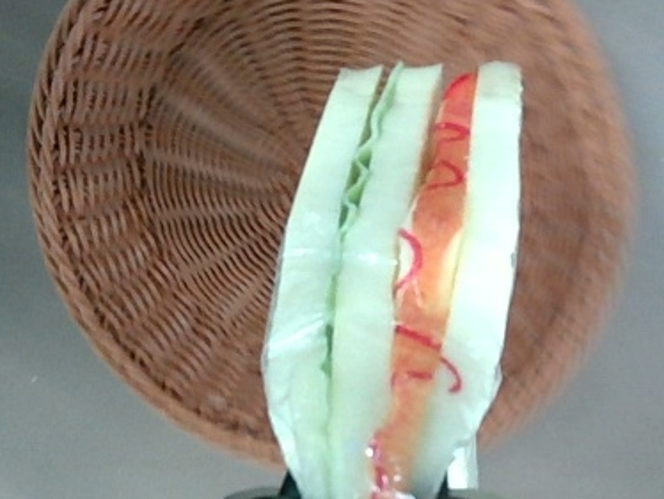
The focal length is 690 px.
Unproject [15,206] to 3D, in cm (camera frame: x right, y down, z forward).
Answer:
(-18.7, -2.6, 44.0)

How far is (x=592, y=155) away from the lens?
28.9cm

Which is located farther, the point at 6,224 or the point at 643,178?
the point at 6,224

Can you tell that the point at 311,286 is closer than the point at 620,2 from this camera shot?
Yes

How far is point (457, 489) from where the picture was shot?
0.411 ft

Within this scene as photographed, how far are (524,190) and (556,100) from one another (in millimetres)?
57

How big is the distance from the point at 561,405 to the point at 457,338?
0.29 meters

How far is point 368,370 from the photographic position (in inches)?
5.02

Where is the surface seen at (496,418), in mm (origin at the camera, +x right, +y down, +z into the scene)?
(82, 84, 338)

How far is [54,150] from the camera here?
1.194ft

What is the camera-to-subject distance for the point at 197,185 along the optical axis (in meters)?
0.39

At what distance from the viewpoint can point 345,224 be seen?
141 millimetres

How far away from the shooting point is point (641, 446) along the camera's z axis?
382 millimetres

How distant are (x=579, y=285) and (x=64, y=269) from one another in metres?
0.26

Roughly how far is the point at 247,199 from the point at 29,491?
27.7 cm

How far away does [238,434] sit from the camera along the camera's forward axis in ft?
1.25

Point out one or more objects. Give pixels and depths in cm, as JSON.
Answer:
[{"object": "basket", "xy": [178, 155], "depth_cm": 38.6}, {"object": "sandwich", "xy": [400, 332], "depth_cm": 12.9}]

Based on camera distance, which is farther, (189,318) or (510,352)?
(189,318)
